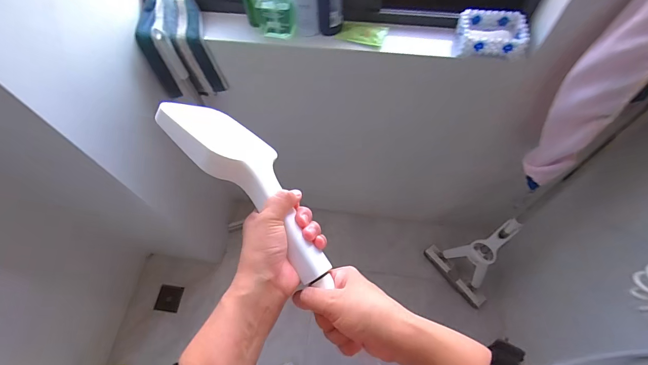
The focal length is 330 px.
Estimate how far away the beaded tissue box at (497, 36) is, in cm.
66.5
